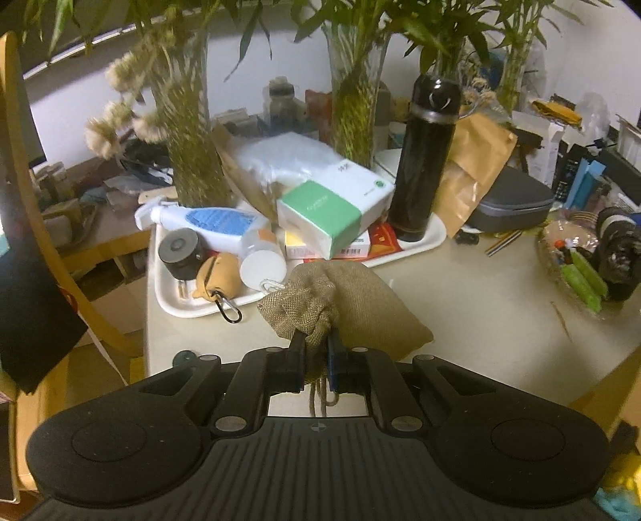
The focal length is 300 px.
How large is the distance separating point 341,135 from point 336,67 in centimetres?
11.2

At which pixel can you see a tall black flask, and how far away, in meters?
(424,160), 0.345 meters

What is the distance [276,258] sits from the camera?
325 millimetres

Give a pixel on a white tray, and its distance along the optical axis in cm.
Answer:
[172,296], 34.3 cm

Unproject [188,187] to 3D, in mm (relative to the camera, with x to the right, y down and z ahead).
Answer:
(-195, -120, 409)

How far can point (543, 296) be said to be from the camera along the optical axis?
36.3 cm

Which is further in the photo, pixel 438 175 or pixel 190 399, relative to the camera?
pixel 438 175

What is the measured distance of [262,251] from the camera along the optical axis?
317 millimetres

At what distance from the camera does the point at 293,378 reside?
0.10 m

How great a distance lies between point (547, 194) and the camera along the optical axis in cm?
41.1

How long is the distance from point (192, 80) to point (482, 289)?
49.3 cm

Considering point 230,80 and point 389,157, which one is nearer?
point 389,157

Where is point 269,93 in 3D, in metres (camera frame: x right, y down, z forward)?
(-0.129, -0.463, 0.694)

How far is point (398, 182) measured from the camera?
0.39 m

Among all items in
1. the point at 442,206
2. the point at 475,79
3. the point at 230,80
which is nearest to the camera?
the point at 475,79

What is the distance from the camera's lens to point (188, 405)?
6.5 cm

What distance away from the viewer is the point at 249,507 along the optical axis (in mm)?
36

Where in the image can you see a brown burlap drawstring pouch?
(353, 304)

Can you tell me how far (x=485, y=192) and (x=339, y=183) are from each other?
0.22 meters

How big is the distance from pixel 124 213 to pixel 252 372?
0.72 m
